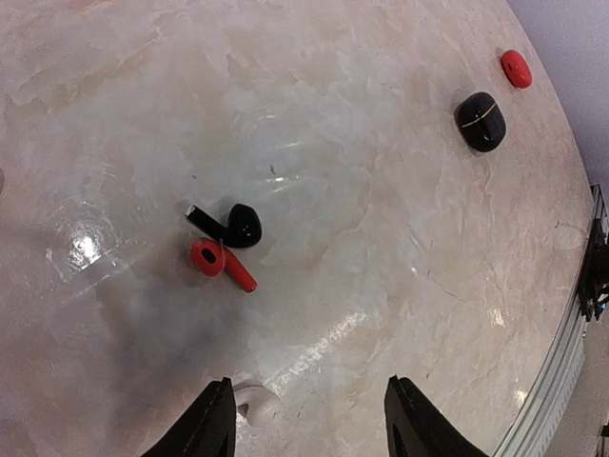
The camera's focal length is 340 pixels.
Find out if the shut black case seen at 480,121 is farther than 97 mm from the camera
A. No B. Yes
B
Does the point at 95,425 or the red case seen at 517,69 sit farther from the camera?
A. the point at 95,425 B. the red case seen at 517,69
B
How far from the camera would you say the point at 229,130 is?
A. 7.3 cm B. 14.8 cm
B
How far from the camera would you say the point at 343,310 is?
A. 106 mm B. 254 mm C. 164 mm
C
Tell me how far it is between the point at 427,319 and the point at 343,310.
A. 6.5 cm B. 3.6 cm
A
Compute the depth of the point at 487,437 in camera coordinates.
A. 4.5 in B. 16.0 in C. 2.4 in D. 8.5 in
D
